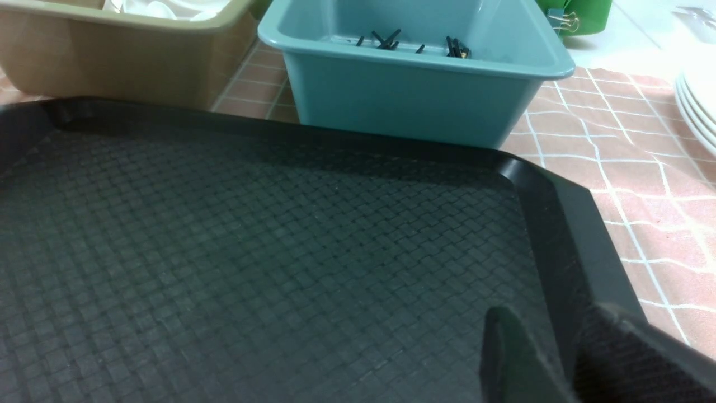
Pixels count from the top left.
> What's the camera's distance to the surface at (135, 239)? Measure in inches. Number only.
12.7
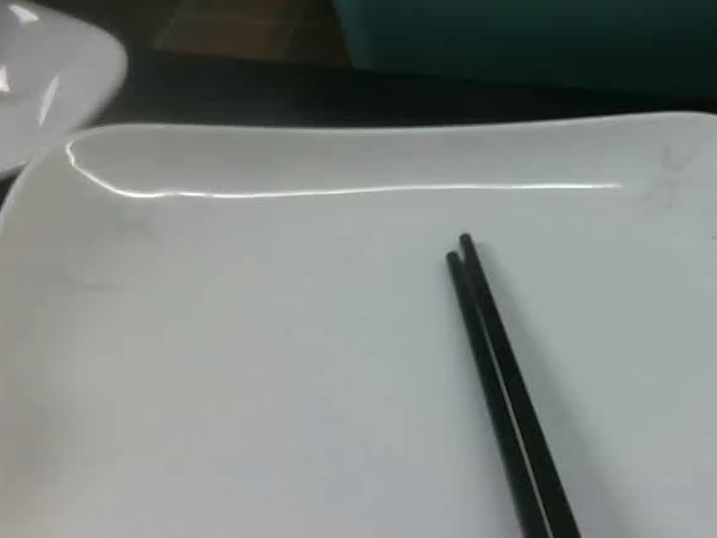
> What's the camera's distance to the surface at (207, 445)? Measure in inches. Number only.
12.0
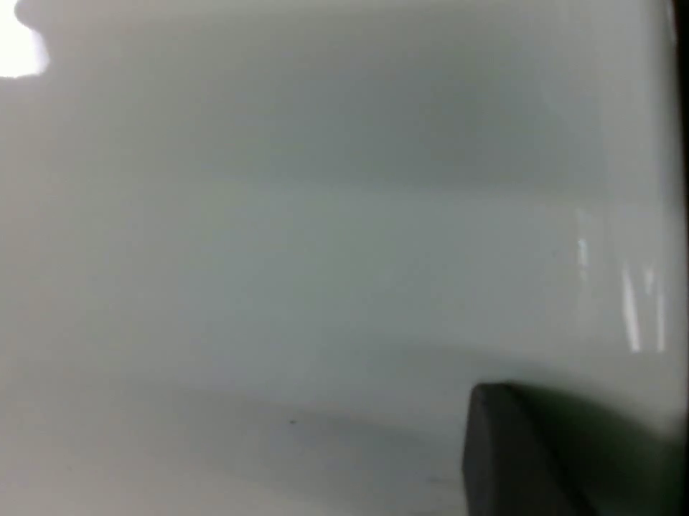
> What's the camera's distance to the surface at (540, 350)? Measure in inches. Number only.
4.3
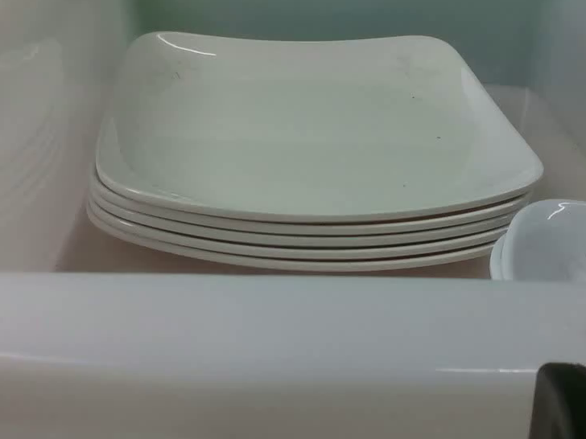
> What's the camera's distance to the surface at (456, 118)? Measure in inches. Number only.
18.0
